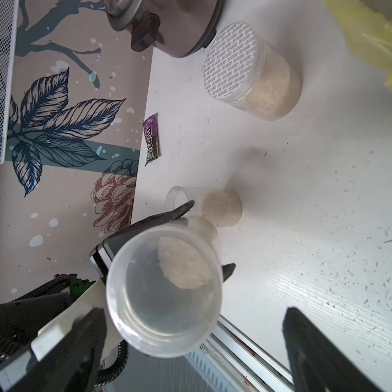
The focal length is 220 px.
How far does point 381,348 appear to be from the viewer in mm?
249

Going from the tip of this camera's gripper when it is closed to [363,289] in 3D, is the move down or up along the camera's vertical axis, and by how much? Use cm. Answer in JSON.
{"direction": "down", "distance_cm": 5.3}

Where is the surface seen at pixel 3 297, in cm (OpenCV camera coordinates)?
(-51.7, 25.3, 58.6)

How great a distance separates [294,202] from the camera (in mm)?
326

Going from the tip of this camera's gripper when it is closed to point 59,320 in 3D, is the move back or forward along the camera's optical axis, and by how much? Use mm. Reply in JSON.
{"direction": "forward", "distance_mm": 28}

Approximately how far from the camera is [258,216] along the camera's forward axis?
36.8 cm

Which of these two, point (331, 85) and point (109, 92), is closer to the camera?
point (331, 85)

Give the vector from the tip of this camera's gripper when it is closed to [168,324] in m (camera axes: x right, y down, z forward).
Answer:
(-0.012, 0.006, 0.007)

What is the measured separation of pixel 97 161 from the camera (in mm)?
677

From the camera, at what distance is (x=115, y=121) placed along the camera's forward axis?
0.688m

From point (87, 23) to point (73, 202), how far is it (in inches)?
18.32

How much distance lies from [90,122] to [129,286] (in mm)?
652

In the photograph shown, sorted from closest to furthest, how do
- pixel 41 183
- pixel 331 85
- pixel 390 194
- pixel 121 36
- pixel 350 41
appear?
pixel 350 41 → pixel 390 194 → pixel 331 85 → pixel 41 183 → pixel 121 36

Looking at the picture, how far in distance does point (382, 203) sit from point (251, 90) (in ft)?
0.636

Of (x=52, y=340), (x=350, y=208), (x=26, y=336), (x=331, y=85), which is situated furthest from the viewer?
(x=331, y=85)

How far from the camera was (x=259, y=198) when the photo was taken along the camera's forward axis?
0.367 m

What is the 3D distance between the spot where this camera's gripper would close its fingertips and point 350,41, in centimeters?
17.9

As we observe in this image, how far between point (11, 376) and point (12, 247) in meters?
0.602

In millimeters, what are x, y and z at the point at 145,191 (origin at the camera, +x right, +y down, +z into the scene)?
(-150, -14, 645)

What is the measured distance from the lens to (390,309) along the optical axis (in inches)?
9.60

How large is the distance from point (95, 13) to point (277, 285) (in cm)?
76.6

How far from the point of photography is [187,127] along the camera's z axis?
1.689 feet

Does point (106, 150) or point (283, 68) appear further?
point (106, 150)

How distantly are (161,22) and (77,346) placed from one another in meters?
0.469

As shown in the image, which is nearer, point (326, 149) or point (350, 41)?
point (350, 41)

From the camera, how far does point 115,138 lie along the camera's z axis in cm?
69.8

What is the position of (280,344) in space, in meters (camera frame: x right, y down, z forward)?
(0.126, 0.208, 0.334)
